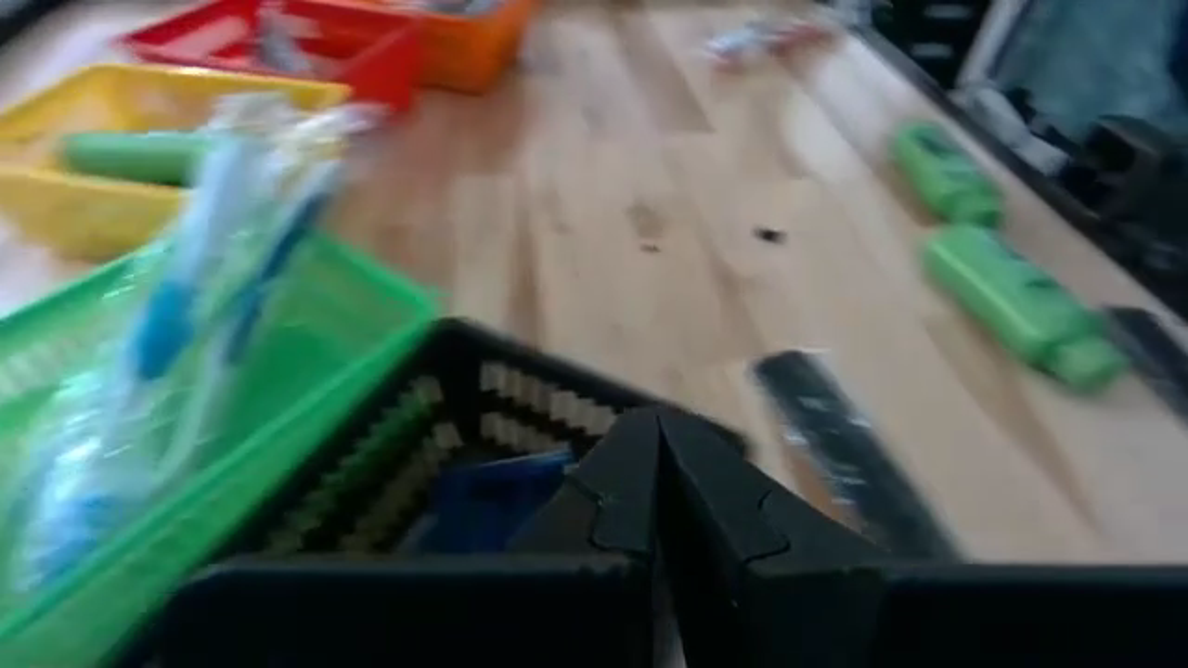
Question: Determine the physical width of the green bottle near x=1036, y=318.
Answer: 0.039 m

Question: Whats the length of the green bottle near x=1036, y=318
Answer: 0.104 m

